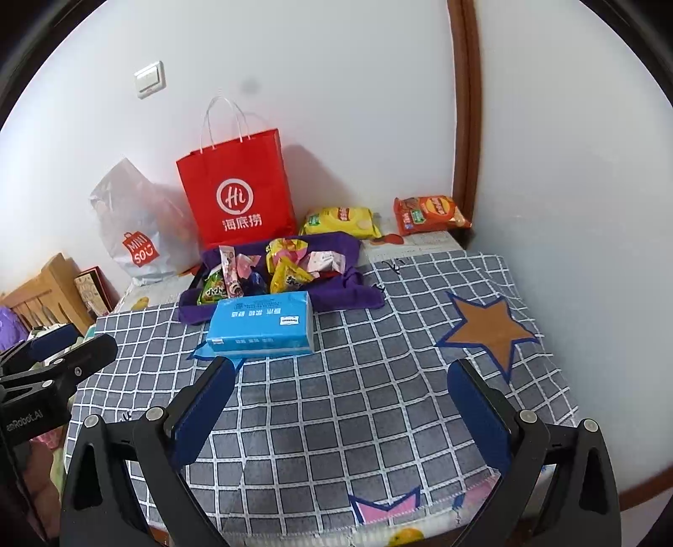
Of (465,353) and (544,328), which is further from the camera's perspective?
(544,328)

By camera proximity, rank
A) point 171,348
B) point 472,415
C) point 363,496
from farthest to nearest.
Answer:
point 171,348, point 363,496, point 472,415

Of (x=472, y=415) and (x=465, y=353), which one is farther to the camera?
(x=465, y=353)

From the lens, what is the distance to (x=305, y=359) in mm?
367

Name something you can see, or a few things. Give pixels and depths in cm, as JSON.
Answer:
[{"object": "checked cloth", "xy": [357, 404], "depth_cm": 30.6}]

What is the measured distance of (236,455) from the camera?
0.834ft

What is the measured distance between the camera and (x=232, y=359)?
1.220 feet

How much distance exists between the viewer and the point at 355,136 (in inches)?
22.17

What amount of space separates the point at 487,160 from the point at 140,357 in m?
0.894

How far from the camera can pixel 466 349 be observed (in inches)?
13.71

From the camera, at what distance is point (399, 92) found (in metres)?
0.495

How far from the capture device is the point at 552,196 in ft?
1.130

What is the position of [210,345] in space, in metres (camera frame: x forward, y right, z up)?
(0.342, -0.193, -0.087)

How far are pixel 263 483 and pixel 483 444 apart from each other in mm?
277

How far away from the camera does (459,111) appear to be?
0.514 metres

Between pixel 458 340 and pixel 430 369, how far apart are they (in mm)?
71

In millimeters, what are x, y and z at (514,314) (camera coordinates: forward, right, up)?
(393, 311, -52)

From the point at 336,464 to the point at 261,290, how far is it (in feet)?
1.037
